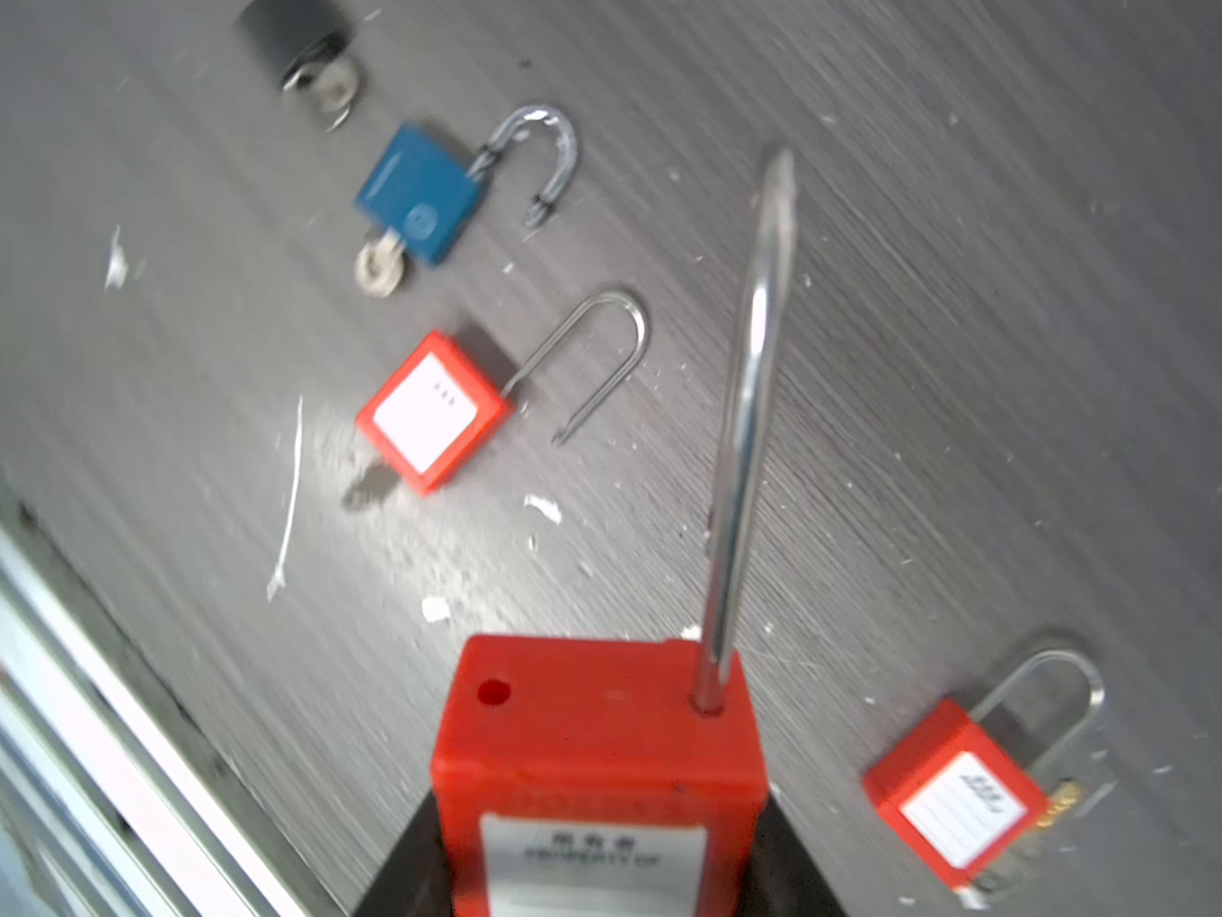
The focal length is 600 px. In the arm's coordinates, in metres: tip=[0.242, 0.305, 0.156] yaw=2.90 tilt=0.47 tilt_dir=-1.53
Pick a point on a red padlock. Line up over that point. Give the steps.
Red padlock: pixel (959, 800)
Going straight down, the gripper lands at: (590, 797)
Gap right in the image ≈ 0.111 m
Gap up in the image ≈ -0.065 m
Image right, in the arm's axes = (cos(yaw), sin(yaw)) = (cos(2.90), sin(2.90)) = (-0.971, 0.239)
Image up, in the arm's axes = (-sin(yaw), cos(yaw)) = (-0.239, -0.971)
Move = gap right × image right + gap up × image up = 0.111 × (-0.971, 0.239) + (-0.065) × (-0.239, -0.971) = (-0.092, 0.090) m
Target = tip + move = (0.242, 0.305) + (-0.092, 0.090) = (0.150, 0.395) m
Length of the move = √((-0.092)² + 0.090²) = 0.129 m
Lined up before the move (within 0.02 m)? 0.129 ≥ 0.02, so no
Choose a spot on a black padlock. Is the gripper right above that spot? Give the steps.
Black padlock: pixel (294, 25)
Going straight down, the gripper lands at: (590, 797)
Gap right in the image ≈ -0.127 m
Gap up in the image ≈ 0.198 m
Image right, in the arm's axes = (cos(yaw), sin(yaw)) = (cos(2.90), sin(2.90)) = (-0.971, 0.239)
Image up, in the arm's axes = (-sin(yaw), cos(yaw)) = (-0.239, -0.971)
Move = gap right × image right + gap up × image up = -0.127 × (-0.971, 0.239) + 0.198 × (-0.239, -0.971) = (0.076, -0.223) m
Target = tip + move = (0.242, 0.305) + (0.076, -0.223) = (0.318, 0.082) m
Length of the move = √(0.076² + (-0.223)²) = 0.236 m
Lined up (within 0.02 m)? 0.236 ≥ 0.02, so no
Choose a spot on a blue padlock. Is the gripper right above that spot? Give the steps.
Blue padlock: pixel (420, 193)
Going straight down, the gripper lands at: (590, 797)
Gap right in the image ≈ -0.079 m
Gap up in the image ≈ 0.137 m
Image right, in the arm's axes = (cos(yaw), sin(yaw)) = (cos(2.90), sin(2.90)) = (-0.971, 0.239)
Image up, in the arm's axes = (-sin(yaw), cos(yaw)) = (-0.239, -0.971)
Move = gap right × image right + gap up × image up = -0.079 × (-0.971, 0.239) + 0.137 × (-0.239, -0.971) = (0.044, -0.152) m
Target = tip + move = (0.242, 0.305) + (0.044, -0.152) = (0.286, 0.153) m
Length of the move = √(0.044² + (-0.152)²) = 0.158 m
Lined up (within 0.02 m)? 0.158 ≥ 0.02, so no
